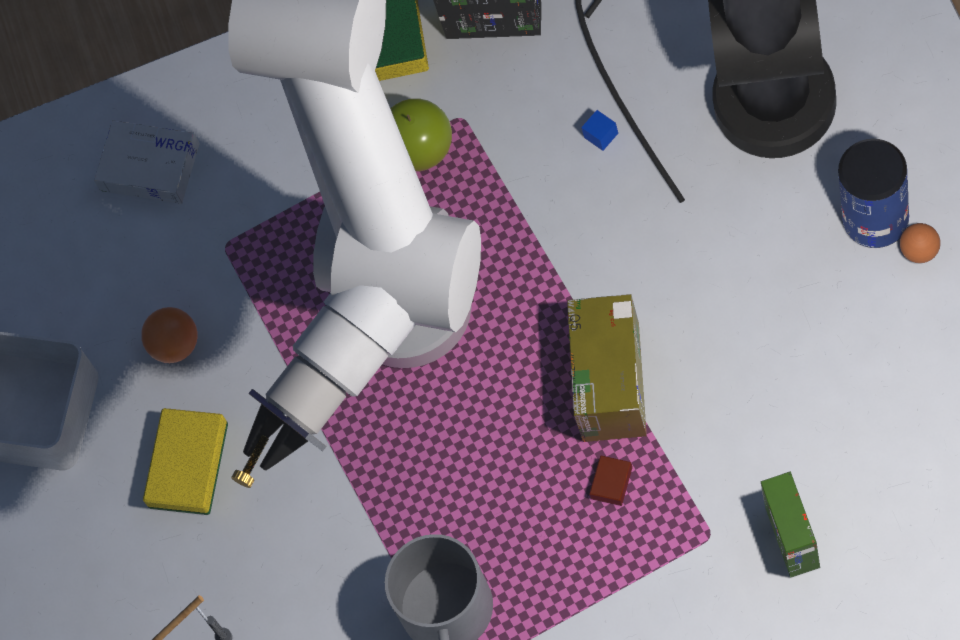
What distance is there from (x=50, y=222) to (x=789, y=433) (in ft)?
2.65

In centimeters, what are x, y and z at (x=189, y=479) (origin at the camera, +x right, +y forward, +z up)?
(-28.8, 300.3, -15.8)

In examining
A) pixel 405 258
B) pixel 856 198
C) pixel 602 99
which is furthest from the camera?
pixel 602 99

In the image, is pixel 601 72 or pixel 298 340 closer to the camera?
pixel 298 340

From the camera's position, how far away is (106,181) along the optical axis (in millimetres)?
3141

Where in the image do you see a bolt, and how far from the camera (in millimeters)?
(218, 630), 2693 millimeters

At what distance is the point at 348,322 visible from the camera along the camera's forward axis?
8.590ft

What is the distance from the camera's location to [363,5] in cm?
252.6

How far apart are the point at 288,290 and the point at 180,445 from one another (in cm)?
20.0

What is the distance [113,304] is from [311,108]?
2.047 feet

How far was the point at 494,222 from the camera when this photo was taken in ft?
10.13

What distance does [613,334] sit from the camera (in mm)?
2937

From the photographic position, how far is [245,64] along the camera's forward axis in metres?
2.55

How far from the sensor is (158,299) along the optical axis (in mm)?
3110

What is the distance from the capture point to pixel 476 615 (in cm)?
287.5

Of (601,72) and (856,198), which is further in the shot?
(601,72)

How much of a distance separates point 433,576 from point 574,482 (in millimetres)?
166

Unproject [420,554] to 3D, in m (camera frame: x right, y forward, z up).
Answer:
(-0.057, 2.912, -0.226)
